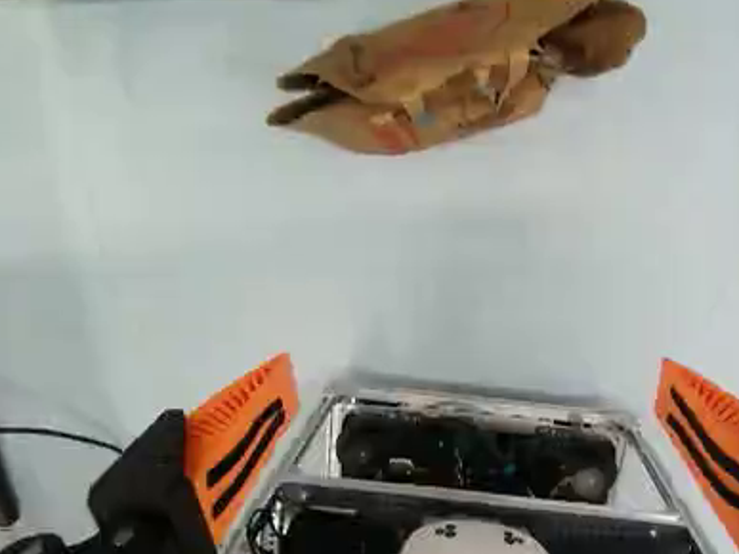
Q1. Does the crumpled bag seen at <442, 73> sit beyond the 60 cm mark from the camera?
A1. Nope

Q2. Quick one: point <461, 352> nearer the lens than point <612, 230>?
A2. Nope

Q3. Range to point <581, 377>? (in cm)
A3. 80.0 cm

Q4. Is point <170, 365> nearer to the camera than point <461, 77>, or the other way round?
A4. Point <461, 77>

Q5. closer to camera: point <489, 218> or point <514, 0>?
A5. Point <514, 0>

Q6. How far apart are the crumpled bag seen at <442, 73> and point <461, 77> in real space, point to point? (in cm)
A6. 2.3 cm

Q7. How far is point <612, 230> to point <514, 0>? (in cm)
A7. 40.9 cm

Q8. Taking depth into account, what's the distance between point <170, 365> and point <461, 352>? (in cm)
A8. 56.0 cm

